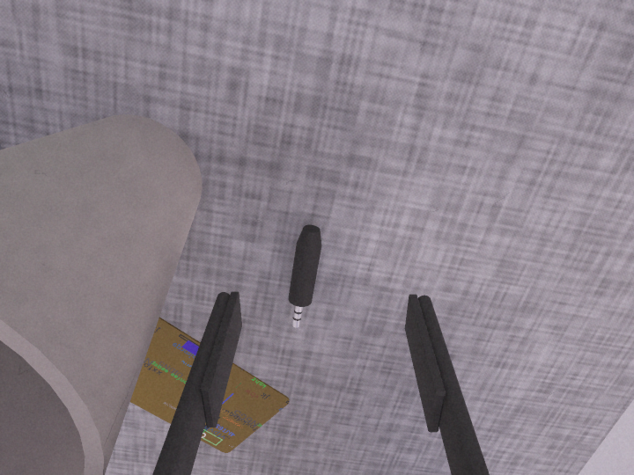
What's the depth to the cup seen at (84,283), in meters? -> 0.076
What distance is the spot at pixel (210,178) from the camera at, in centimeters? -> 16.8
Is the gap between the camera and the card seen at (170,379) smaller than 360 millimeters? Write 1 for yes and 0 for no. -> 1
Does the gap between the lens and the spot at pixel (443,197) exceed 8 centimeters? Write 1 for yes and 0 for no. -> 1
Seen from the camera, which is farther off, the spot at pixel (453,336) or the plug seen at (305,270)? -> spot at pixel (453,336)
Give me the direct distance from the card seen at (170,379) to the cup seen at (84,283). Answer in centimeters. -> 15.4
